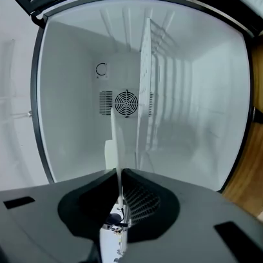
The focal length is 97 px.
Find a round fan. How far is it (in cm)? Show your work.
Location: (125, 103)
Endpoints: (118, 95), (134, 111)
Size in pixels = sqrt((134 - 118)^2 + (111 - 95)^2) = 23 px
Actual size ≈ 8.7 cm
Distance = focal length * actual size / size in pixels = 97 * 8.7 / 23 = 36.7 cm
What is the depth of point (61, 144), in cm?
22.1
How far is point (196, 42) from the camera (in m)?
0.23
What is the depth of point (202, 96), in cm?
30.8
